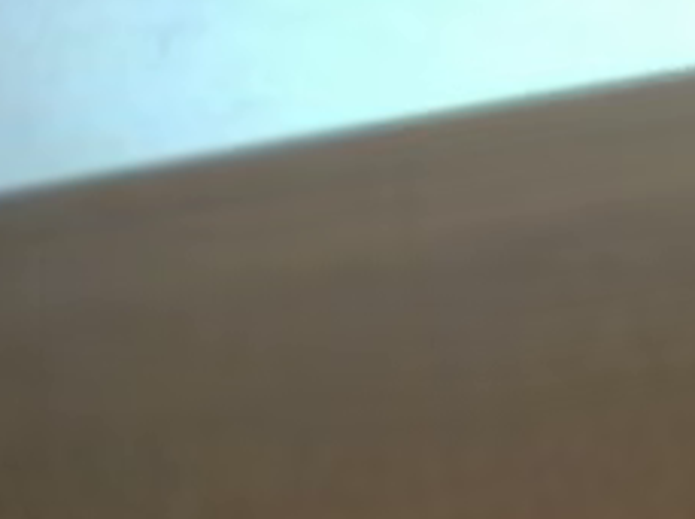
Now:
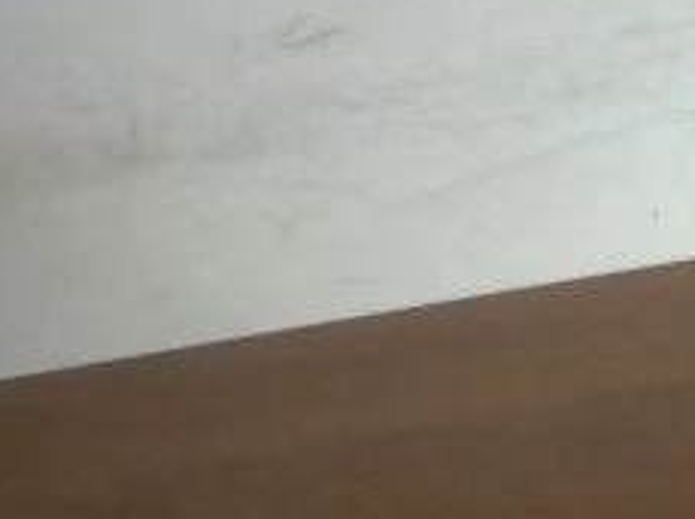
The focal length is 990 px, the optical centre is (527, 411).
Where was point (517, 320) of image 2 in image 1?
[424, 146]
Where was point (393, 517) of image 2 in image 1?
[288, 358]
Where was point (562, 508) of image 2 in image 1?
[471, 344]
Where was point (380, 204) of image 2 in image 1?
[268, 15]
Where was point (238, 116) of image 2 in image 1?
out of view
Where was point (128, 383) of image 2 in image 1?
out of view
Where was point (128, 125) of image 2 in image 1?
out of view
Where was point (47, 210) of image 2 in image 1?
out of view
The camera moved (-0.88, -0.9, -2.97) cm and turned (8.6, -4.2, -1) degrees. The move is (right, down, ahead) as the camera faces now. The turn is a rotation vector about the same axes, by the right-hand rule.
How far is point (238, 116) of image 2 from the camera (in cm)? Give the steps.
In image 1: out of view, so can't triangulate
Estimated depth ≈ 56.3 cm
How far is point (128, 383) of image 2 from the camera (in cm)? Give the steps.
In image 1: out of view, so can't triangulate
Estimated depth ≈ 59.2 cm
